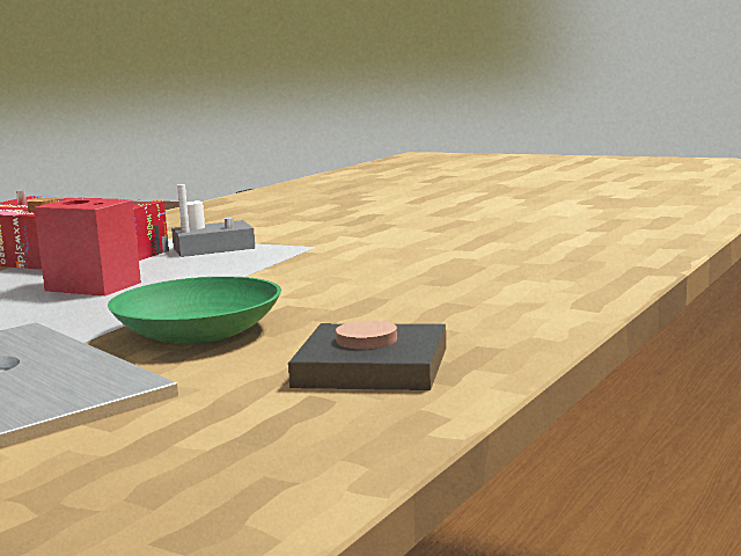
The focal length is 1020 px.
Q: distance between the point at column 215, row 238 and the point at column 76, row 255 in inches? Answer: 7 inches
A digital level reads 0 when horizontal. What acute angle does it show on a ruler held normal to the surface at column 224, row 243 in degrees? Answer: 0 degrees
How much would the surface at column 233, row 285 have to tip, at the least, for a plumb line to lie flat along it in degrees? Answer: 35 degrees
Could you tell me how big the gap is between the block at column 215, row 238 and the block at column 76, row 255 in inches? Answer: 4 inches
